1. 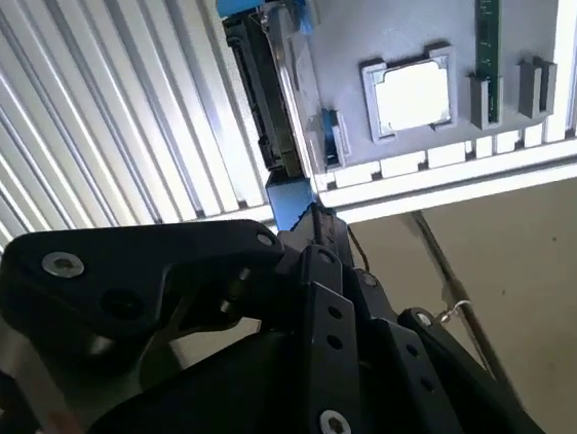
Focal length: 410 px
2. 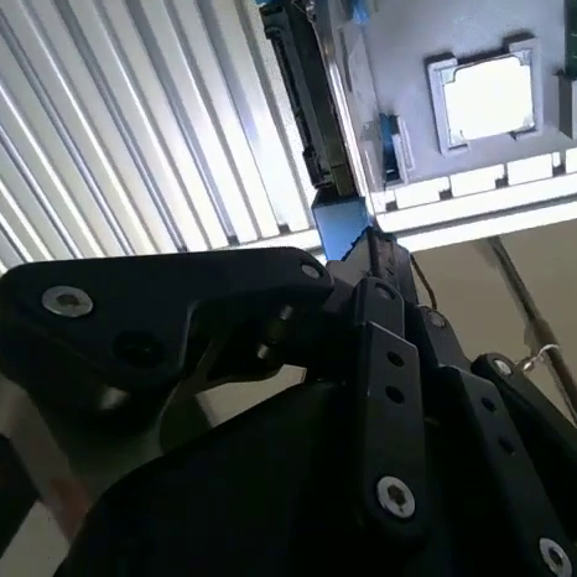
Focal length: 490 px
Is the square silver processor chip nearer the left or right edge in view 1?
right
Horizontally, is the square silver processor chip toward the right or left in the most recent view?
right
